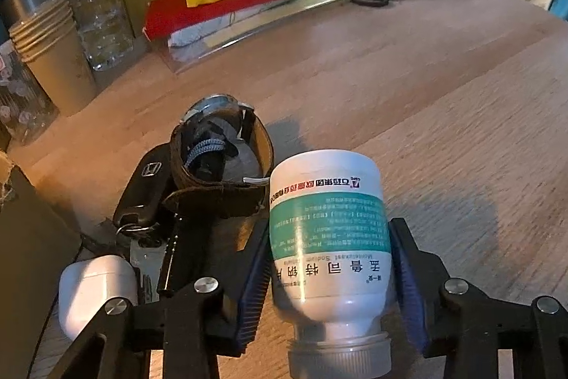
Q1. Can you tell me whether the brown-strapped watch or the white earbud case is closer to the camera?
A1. white earbud case

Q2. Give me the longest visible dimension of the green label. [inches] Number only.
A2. 1.6

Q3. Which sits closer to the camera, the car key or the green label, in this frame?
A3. green label

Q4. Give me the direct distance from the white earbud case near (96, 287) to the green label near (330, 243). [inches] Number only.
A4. 4.6

